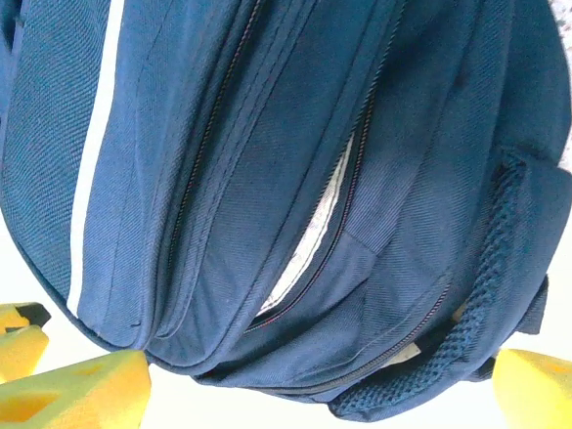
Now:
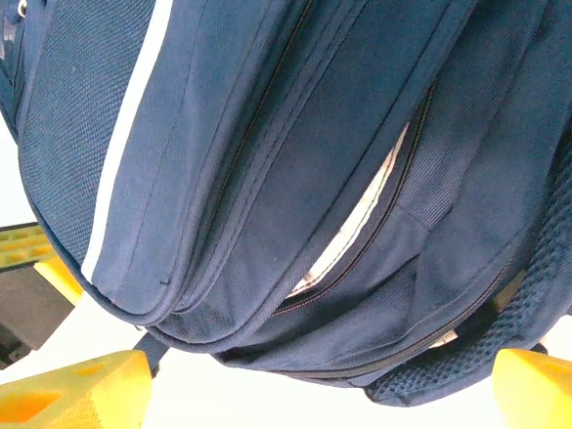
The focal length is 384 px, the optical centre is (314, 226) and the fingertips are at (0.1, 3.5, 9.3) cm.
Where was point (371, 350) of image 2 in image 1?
[326, 369]
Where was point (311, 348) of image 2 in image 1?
[272, 367]
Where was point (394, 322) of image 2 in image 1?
[346, 344]
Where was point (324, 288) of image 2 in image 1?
[284, 308]
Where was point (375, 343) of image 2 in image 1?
[330, 363]
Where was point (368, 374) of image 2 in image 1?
[327, 391]
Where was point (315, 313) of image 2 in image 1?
[279, 331]
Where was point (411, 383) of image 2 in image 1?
[369, 400]
